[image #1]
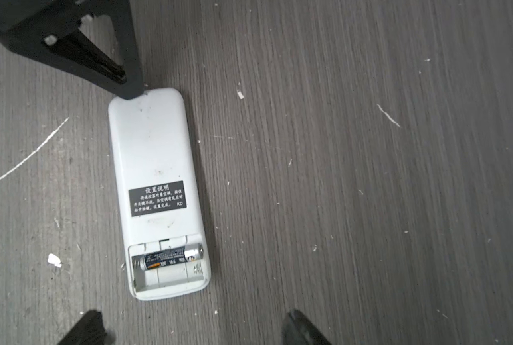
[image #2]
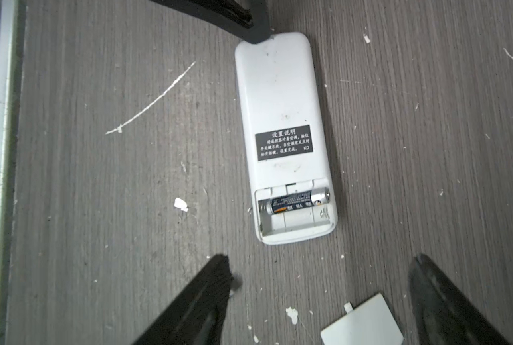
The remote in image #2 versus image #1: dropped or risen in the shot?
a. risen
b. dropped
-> a
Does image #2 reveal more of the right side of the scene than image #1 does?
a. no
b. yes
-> a
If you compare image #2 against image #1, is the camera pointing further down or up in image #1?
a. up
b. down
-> a
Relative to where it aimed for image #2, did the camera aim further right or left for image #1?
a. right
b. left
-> a
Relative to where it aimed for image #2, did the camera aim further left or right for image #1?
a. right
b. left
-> a
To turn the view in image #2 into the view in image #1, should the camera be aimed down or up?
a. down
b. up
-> b
